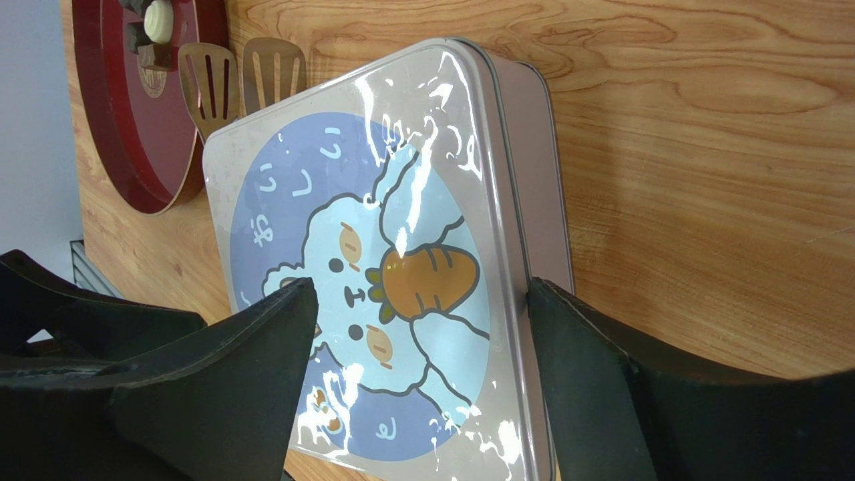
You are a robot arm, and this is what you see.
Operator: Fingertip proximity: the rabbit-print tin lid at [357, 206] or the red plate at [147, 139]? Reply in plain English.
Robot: That's the rabbit-print tin lid.
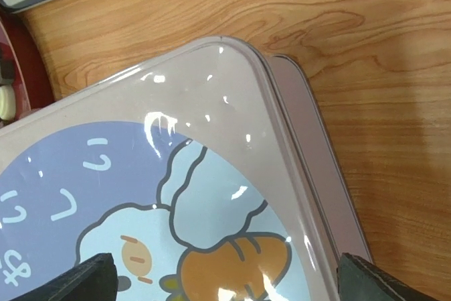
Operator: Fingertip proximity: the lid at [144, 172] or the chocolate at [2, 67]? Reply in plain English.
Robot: That's the lid.
